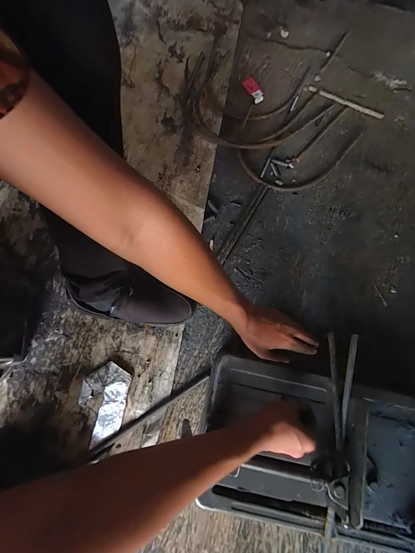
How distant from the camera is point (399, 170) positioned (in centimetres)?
67.8

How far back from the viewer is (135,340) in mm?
537

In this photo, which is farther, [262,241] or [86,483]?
[262,241]

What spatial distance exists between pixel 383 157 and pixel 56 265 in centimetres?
88.5

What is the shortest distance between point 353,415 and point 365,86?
0.885m

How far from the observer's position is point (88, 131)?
20.0cm

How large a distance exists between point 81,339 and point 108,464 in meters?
0.332

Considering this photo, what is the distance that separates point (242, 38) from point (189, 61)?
0.218m

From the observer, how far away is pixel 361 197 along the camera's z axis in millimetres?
660

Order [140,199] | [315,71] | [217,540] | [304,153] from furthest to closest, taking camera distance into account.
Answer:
[315,71] → [304,153] → [217,540] → [140,199]

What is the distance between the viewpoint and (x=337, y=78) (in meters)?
0.734

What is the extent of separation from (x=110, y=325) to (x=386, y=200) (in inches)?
29.56

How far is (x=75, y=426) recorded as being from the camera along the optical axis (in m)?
0.480

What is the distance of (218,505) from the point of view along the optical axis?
0.402 meters

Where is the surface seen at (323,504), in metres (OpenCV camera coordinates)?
(0.194, 0.382, 0.407)

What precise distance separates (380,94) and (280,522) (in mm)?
1063

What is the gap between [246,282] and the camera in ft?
1.934

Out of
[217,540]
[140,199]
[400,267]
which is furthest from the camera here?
[400,267]

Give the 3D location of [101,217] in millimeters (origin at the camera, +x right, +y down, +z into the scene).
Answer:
(-93, -52, 222)

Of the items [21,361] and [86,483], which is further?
[21,361]

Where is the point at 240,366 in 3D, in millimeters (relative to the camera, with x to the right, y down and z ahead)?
(63, 173, 472)

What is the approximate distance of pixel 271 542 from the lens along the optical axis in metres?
0.442

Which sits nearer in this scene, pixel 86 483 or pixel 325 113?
pixel 86 483
